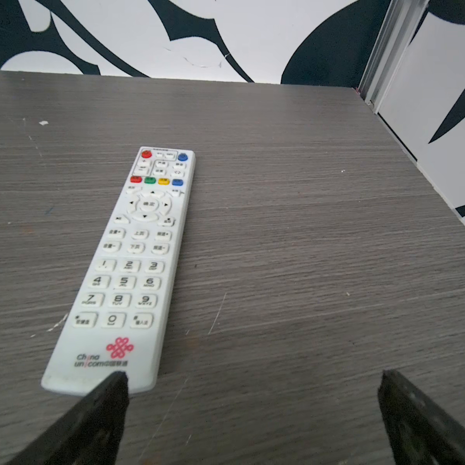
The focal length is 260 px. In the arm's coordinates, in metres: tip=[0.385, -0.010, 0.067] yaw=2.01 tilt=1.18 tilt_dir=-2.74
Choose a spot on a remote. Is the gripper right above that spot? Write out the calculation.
Remote: pixel (111, 336)
Going straight down, the gripper lands at: (245, 413)
Gap right in the picture ~ -0.069 m
Gap up in the picture ~ 0.027 m
Picture right, in the arm's axes = (cos(yaw), sin(yaw)) = (cos(2.01), sin(2.01)) = (-0.425, 0.905)
Picture up, in the arm's axes = (-sin(yaw), cos(yaw)) = (-0.905, -0.425)
Move = gap right * picture right + gap up * picture up = -0.069 * (-0.425, 0.905) + 0.027 * (-0.905, -0.425) = (0.005, -0.074) m
New position = tip + move = (0.385, -0.010) + (0.005, -0.074) = (0.390, -0.084) m
Length of the move = sqrt(0.005**2 + (-0.074)**2) = 0.074 m
Lined up (within 0.02 m)? 0.074 >= 0.02, so no
